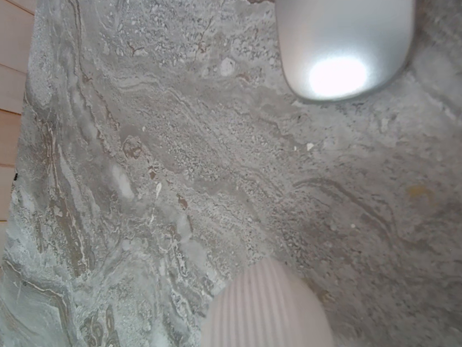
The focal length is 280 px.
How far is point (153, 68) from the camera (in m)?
0.200
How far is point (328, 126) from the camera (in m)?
0.137
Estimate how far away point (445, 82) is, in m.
0.113
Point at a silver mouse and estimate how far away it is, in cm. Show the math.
Location: (344, 3)
Edges: (277, 30), (413, 30)
Apparent size = 413 - 277 = 136 px
Physical size: about 5.7 cm
Depth = focal length * physical size / apparent size = 280 * 5.7 / 136 = 11.7 cm
